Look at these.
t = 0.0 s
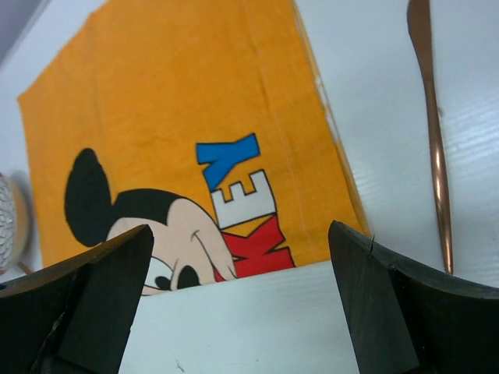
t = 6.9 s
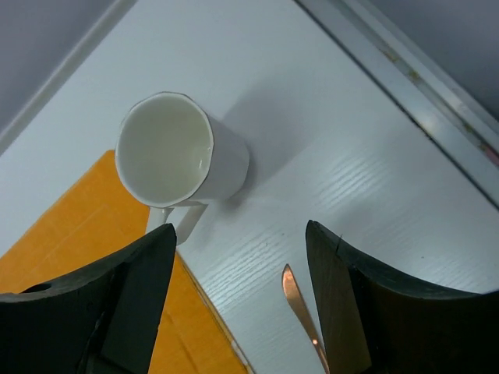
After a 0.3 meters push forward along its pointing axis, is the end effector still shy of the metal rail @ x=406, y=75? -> Nope
